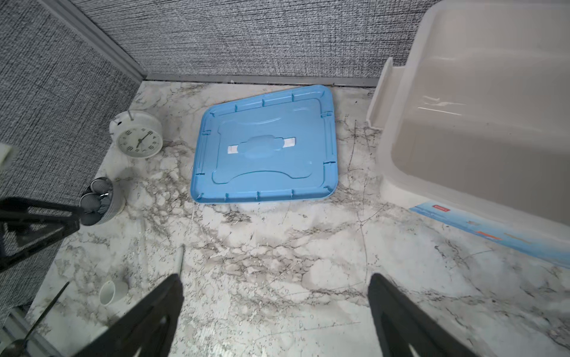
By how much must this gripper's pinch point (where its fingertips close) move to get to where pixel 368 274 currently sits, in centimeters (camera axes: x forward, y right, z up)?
(23.2, 15.2, -10.7)

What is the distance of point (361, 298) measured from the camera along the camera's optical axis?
1.047ft

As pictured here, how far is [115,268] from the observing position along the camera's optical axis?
48.2cm

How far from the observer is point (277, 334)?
0.338 meters

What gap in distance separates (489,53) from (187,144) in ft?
1.916

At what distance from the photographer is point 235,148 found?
47.7cm

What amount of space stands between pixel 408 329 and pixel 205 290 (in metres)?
0.418

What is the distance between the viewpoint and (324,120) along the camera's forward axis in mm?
427

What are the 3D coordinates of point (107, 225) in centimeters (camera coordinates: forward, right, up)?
(53.3, -45.3, -13.6)

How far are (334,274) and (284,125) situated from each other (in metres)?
0.298

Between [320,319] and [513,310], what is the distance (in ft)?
0.841

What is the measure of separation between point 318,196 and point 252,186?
14.3 centimetres

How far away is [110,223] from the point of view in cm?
53.2

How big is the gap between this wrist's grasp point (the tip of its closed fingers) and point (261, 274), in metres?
0.312

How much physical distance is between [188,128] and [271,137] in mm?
254

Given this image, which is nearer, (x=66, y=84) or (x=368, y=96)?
(x=368, y=96)

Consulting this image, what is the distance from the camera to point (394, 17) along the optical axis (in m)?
0.343

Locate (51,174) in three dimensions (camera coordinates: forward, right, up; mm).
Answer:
(577, -652, -10)

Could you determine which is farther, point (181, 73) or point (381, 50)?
point (181, 73)

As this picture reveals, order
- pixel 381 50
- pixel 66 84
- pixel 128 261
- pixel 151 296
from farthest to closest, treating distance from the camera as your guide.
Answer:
1. pixel 66 84
2. pixel 128 261
3. pixel 381 50
4. pixel 151 296

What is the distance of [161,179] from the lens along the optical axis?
526 millimetres

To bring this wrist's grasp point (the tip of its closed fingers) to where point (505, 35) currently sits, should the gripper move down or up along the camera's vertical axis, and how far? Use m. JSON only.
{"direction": "up", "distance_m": 0.192}

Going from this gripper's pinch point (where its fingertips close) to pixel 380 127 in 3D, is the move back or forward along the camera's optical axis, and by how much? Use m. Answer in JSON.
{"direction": "forward", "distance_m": 0.156}

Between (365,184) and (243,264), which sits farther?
(243,264)

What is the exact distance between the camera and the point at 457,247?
0.303 metres

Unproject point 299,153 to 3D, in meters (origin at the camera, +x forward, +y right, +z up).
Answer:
(0.421, 0.049, 0.036)

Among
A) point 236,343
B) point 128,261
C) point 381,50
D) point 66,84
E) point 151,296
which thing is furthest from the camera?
point 66,84
